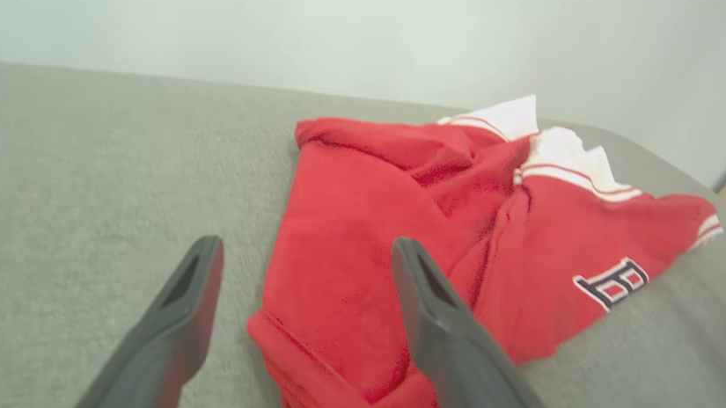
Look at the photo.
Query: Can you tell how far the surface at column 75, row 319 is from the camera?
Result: ~150 millimeters
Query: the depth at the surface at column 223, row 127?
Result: ~304 millimeters
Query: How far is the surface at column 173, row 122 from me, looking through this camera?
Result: ~289 millimeters
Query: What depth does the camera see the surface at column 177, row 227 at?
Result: ~205 millimeters
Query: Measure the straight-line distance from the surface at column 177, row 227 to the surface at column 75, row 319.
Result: ~68 millimeters
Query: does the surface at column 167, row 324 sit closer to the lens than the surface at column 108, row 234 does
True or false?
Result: true
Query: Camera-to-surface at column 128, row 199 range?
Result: ~210 millimeters
